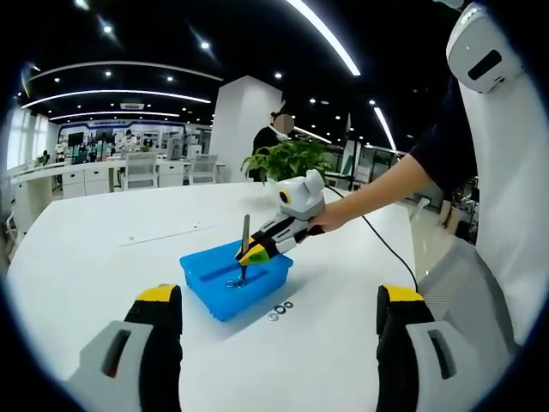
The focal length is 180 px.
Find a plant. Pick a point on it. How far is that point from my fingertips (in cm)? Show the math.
Where the fingertips would meet: pixel (283, 291), depth ≈ 11.6 cm
Plant: pixel (285, 160), depth ≈ 70.5 cm
Ahead = object depth - fingertip depth = 70.5 - 11.6 = 58.9 cm
Right of the fingertips ≈ 2.4 cm
Down from the fingertips ≈ -24.1 cm
Distance = sqrt(ahead^2 + right^2 + down^2) = sqrt(58.9^2 + 2.4^2 + (-24.1)^2) = 63.7 cm
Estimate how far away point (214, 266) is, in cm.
31.2
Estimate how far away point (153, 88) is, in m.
3.082
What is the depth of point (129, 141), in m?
3.538
